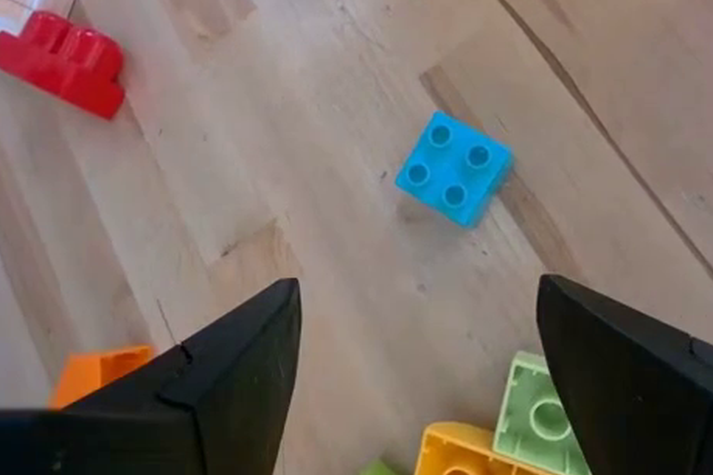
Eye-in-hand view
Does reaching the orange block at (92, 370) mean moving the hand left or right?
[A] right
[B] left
[B] left
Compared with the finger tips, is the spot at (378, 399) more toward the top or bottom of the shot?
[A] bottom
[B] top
[A] bottom
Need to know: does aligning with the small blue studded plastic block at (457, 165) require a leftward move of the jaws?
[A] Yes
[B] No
[B] No
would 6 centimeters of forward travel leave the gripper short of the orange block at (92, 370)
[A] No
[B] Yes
[B] Yes
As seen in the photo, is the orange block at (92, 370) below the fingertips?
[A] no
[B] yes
[B] yes
